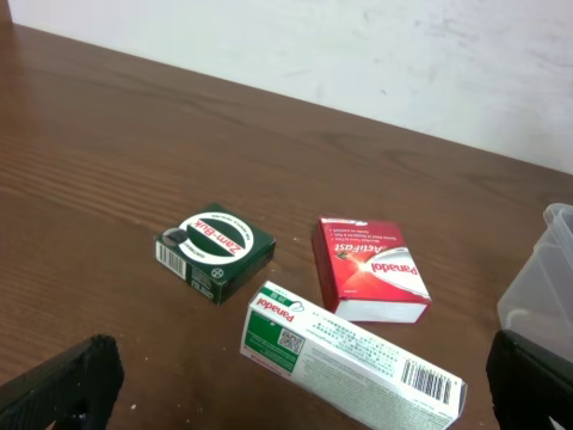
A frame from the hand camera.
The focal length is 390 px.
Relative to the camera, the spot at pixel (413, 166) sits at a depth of 19.3 inches.
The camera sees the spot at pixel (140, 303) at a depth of 10.4 inches.
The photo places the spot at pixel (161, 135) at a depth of 17.4 inches.
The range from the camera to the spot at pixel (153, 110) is 19.1 inches.
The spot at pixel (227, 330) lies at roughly 10.3 inches from the camera.
